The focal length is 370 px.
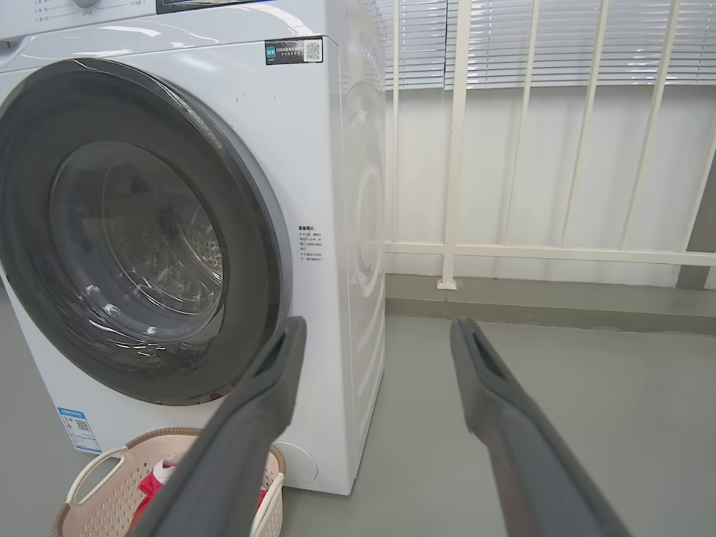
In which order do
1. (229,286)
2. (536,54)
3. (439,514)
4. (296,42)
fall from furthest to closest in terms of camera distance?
(536,54), (439,514), (229,286), (296,42)

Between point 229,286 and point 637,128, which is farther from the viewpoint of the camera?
point 637,128

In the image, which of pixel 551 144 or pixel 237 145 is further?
pixel 551 144

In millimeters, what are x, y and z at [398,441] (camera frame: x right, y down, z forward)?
(85, 384, 780)

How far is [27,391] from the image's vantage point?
996mm

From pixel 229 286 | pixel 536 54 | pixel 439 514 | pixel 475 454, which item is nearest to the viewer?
pixel 229 286

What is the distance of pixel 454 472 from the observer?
69.8cm

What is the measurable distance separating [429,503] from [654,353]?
90.0 cm

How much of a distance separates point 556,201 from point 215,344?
1331 millimetres

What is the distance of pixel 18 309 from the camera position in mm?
634

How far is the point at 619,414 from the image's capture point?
82.9 centimetres

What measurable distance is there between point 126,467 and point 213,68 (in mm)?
632

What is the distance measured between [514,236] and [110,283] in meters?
1.339

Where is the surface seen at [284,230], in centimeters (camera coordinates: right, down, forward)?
(-9.8, -4.9, 48.0)

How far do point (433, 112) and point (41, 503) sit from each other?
1524mm

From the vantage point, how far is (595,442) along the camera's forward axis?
753 millimetres

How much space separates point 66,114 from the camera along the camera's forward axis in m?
0.466

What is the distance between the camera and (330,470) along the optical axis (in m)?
0.611

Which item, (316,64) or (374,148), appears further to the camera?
(374,148)

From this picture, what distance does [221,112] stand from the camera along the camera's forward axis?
455 mm

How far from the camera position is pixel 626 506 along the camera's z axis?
1.974 feet

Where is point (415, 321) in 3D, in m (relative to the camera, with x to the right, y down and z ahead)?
(0.203, 0.195, 1.328)

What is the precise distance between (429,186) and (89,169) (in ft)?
3.703
